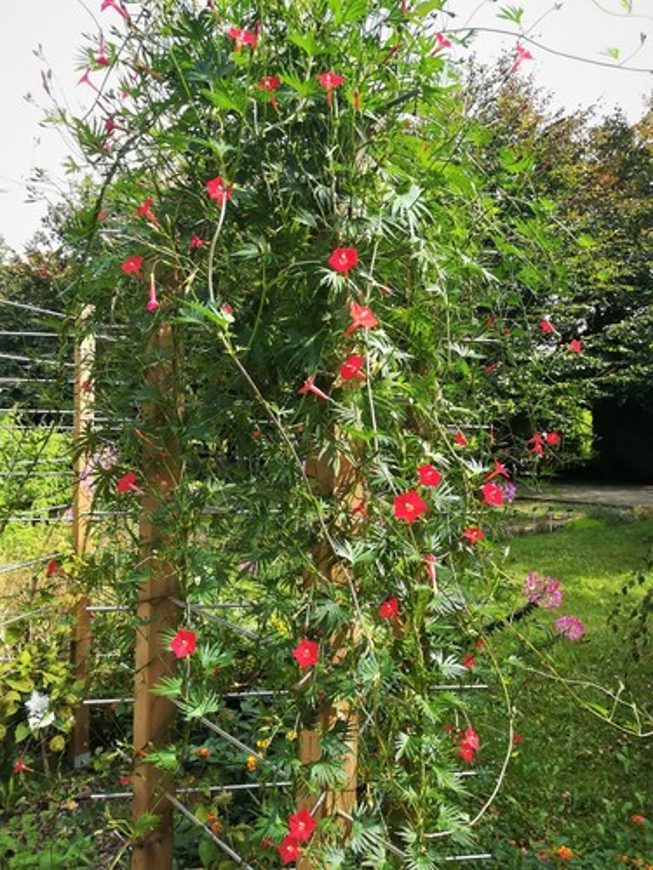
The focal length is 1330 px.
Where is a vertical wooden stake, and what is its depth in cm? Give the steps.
Location: (82, 533)
Endpoints: (79, 766), (86, 307)
Apparent size = √((86 - 79)² + (766 - 307)²) = 459 px
Physical size ≈ 148.0 cm
Depth = focal length × physical size / apparent size = 1330 × 148.0 / 459 = 428.8 cm
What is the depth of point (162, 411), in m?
2.95
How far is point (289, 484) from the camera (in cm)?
268.7
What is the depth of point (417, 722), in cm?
272.7
